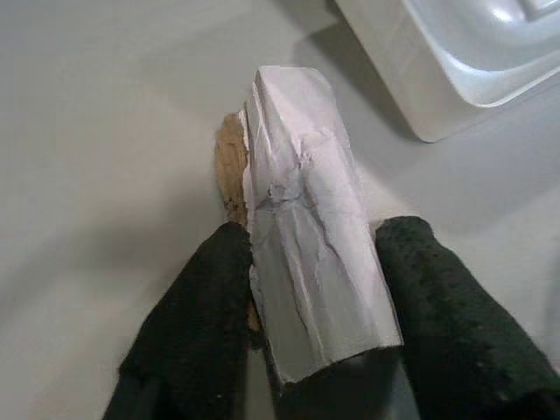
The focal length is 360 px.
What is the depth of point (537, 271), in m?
0.102
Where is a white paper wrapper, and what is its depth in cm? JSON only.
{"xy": [318, 282], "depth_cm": 7.6}
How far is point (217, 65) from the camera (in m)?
0.139
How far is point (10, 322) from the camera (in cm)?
10.4
